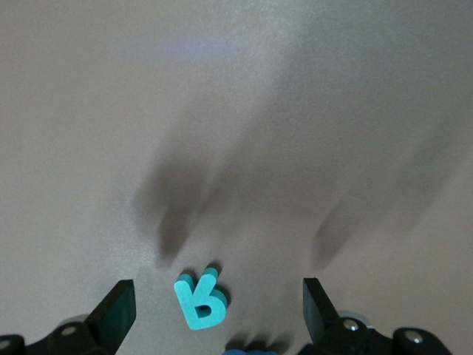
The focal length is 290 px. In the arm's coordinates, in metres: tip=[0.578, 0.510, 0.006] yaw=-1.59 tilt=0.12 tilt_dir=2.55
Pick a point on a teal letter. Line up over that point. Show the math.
Teal letter: at (202, 302)
Spot straight below the gripper: (219, 281)
Gap right in the image ≈ -0.010 m
Gap up in the image ≈ -0.012 m
Image right, in the arm's axes = (cos(yaw), sin(yaw)) = (cos(-1.59), sin(-1.59)) = (-0.019, -1.000)
Image up, in the arm's axes = (-sin(yaw), cos(yaw)) = (1.000, -0.019)
Move = gap right * image right + gap up * image up = -0.010 * (-0.019, -1.000) + (-0.012) * (1.000, -0.019) = (-0.012, 0.010) m
Goal = tip + move = (0.578, 0.510) + (-0.012, 0.010) = (0.566, 0.520) m
Length of the move = sqrt((-0.012)^2 + 0.010^2) = 0.016 m
Already lined up (within 0.02 m)? 0.016 < 0.02, so yes
